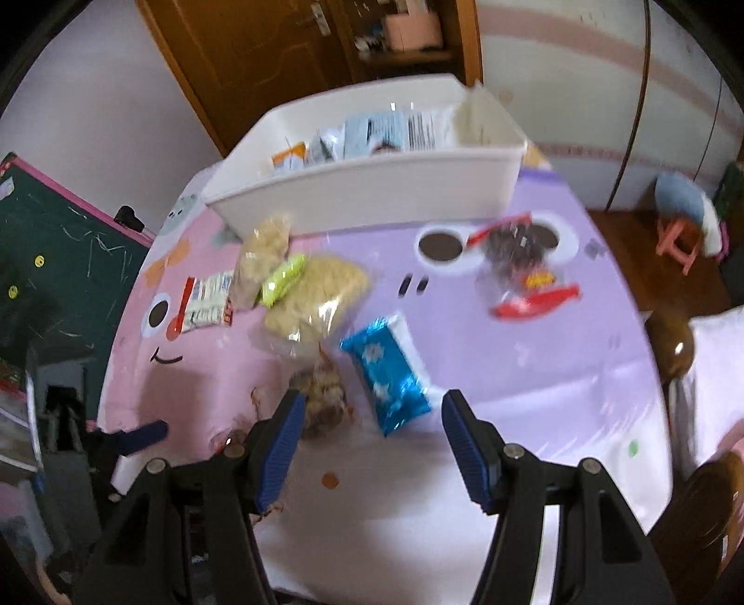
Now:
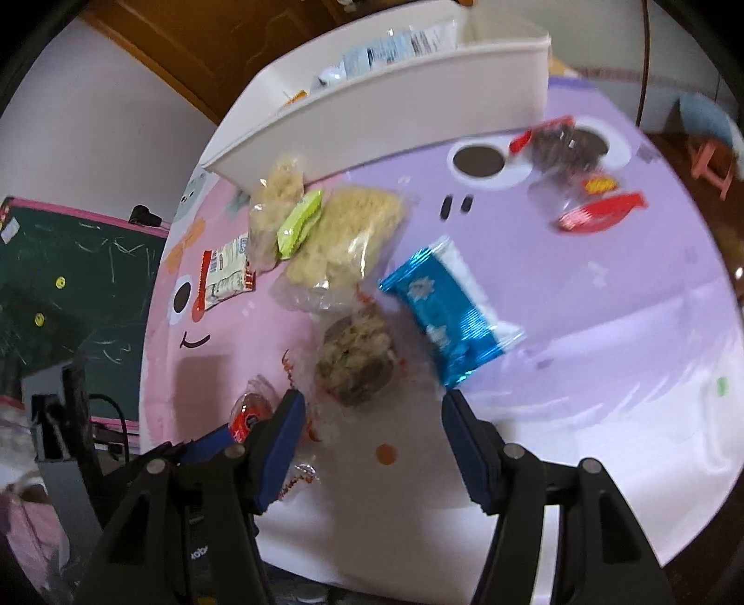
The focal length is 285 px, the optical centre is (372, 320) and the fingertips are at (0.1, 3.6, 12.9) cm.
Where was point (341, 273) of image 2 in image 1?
[310, 331]
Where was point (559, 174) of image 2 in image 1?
[505, 269]
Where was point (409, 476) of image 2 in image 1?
[349, 499]
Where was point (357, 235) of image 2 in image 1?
[328, 301]
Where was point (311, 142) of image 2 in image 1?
[302, 204]
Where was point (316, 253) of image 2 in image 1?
[292, 309]
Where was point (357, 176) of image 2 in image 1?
[335, 241]
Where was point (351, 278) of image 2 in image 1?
[317, 335]
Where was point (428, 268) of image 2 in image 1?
[380, 337]
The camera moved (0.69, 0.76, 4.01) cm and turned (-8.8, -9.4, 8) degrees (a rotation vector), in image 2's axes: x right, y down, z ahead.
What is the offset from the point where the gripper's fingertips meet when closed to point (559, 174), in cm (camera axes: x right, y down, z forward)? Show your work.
Match in image 1: (505, 269)
Lens distortion: too large to triangulate
Depth by eye ≈ 13.8 cm
Right of the camera ≈ 12.2 cm
Down from the camera ≈ -9.5 cm
Offset = (right, down, depth) − fingertips = (12.2, -9.5, 13.8) − (0.1, 3.6, 12.9) = (12.1, -13.1, 0.9) cm
Between the fingers? no
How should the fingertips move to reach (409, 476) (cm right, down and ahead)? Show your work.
Match in image 1: (349, 499)
Lens distortion: too large to triangulate
Depth by eye ≈ 14.4 cm
Right of the camera ≈ 2.1 cm
Down from the camera ≈ 8.9 cm
Offset = (right, down, depth) − fingertips = (2.1, 8.9, 14.4) − (0.1, 3.6, 12.9) = (2.0, 5.3, 1.5) cm
Between the fingers? no
